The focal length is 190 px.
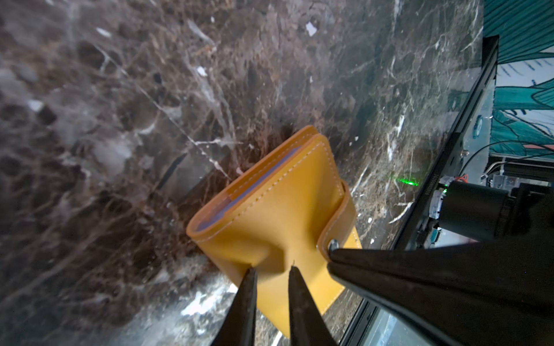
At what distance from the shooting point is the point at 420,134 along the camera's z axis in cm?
22.1

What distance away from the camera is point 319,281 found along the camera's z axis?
0.376ft

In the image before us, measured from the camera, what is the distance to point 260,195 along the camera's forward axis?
82 mm

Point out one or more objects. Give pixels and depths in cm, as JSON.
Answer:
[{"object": "marble", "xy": [150, 120], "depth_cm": 7.2}]

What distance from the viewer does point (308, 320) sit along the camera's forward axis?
0.207ft

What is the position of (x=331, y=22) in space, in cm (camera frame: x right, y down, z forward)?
(3.6, -7.9, 11.4)

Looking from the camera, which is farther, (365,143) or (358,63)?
(365,143)

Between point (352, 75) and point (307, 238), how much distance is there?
106 millimetres

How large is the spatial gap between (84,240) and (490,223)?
337 millimetres

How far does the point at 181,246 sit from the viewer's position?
8.7cm

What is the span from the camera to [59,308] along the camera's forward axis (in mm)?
66

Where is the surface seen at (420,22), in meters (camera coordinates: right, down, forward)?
(0.136, -0.122, 0.176)

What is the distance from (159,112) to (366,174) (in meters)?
0.158

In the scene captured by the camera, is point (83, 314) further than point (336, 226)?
No

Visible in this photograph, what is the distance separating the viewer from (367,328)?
8.96 inches

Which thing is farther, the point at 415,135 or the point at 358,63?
the point at 415,135

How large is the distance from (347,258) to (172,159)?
8.4 centimetres

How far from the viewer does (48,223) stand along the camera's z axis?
6.1cm
